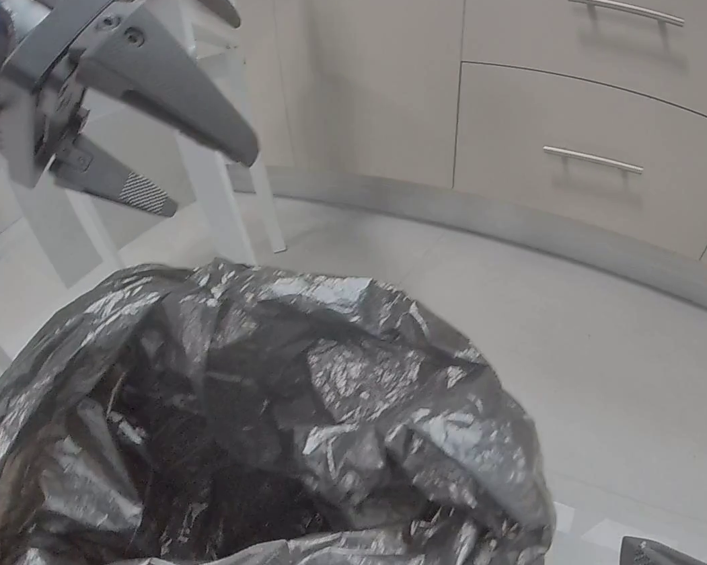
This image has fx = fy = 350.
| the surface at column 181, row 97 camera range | 11.0 cm. |
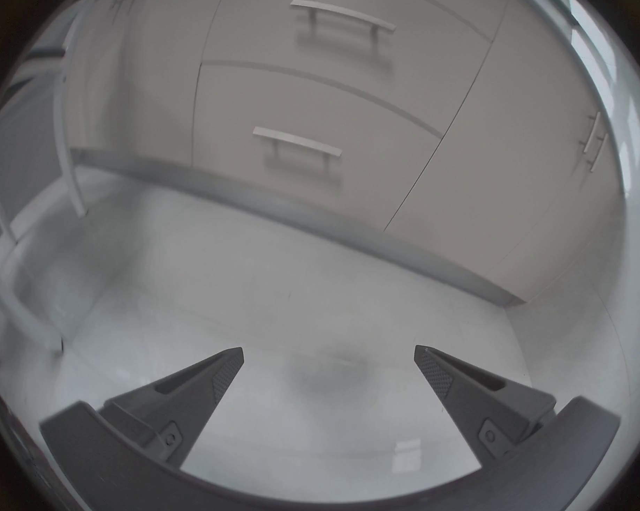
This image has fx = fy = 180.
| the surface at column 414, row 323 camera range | 37.4 cm. |
